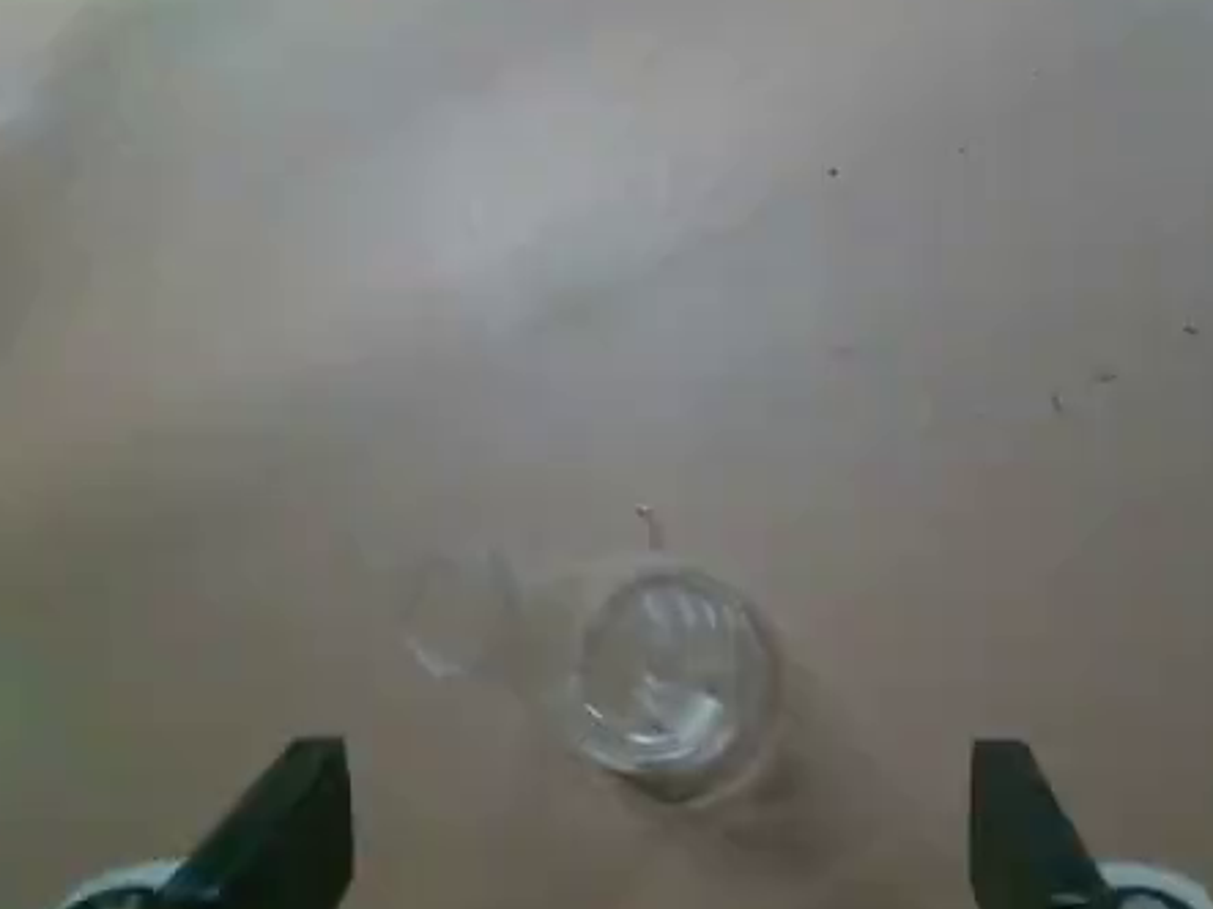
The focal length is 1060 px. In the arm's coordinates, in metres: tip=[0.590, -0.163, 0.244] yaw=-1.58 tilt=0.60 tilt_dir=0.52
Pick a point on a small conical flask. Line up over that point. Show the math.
Small conical flask: pixel (674, 683)
Spot straight below the gripper: (935, 789)
Offset right in the picture: about -0.093 m
Offset up in the picture: about 0.039 m
Picture right, in the arm's axes = (cos(yaw), sin(yaw)) = (cos(-1.58), sin(-1.58)) = (-0.009, -1.000)
Picture up, in the arm's axes = (-sin(yaw), cos(yaw)) = (1.000, -0.009)
Move = offset right * picture right + offset up * picture up = -0.093 * (-0.009, -1.000) + 0.039 * (1.000, -0.009) = (0.040, 0.093) m
Goal = tip + move = (0.590, -0.163) + (0.040, 0.093) = (0.630, -0.070) m
Length of the move = sqrt(0.040^2 + 0.093^2) = 0.101 m
Already lined up (within 0.02 m)? 0.101 >= 0.02, so no
